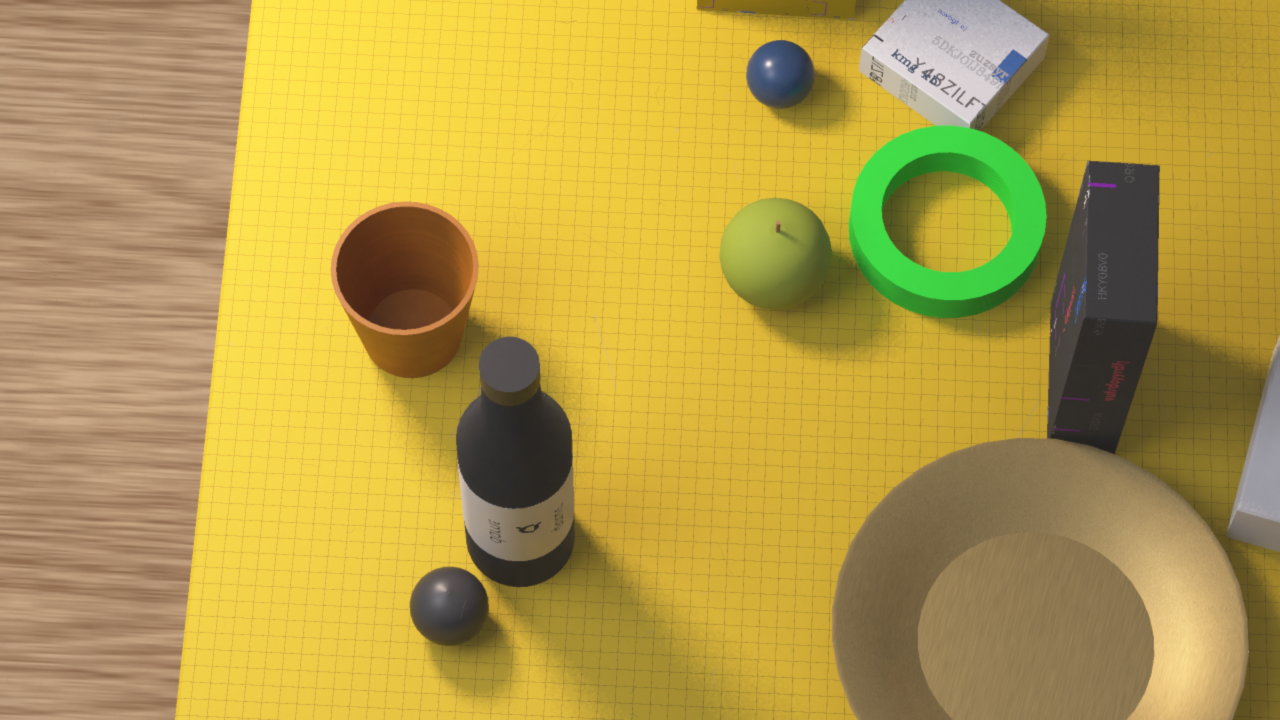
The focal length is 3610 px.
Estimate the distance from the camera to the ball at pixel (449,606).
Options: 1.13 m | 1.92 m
1.92 m
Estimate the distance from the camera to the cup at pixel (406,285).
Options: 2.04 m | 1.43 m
2.04 m
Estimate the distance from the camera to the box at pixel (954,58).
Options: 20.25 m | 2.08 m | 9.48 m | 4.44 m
2.08 m
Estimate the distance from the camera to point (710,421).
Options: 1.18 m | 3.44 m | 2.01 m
2.01 m
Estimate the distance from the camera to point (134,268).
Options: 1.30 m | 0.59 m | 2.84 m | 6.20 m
2.84 m
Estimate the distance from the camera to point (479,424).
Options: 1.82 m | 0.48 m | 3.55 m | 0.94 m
1.82 m
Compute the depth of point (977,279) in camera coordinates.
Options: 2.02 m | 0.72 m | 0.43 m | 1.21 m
2.02 m
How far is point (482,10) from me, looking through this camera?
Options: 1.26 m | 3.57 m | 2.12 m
2.12 m
